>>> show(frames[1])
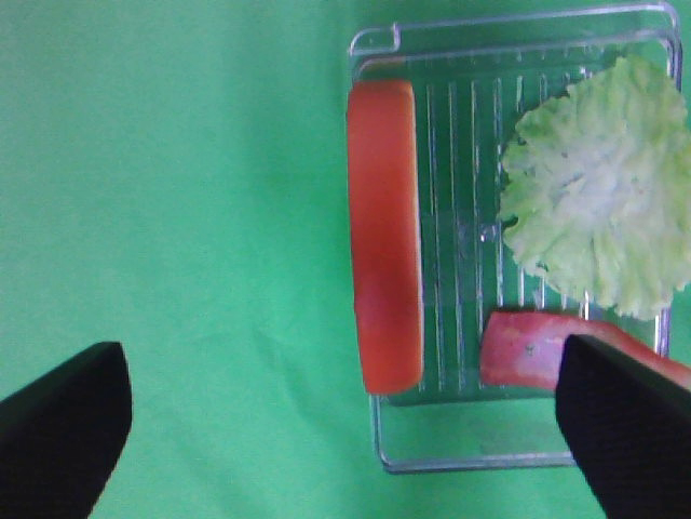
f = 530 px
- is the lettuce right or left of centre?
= right
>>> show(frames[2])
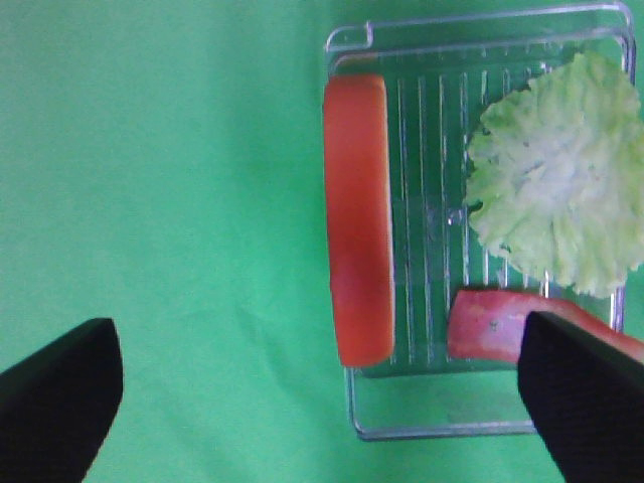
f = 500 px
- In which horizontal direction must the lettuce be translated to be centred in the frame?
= left
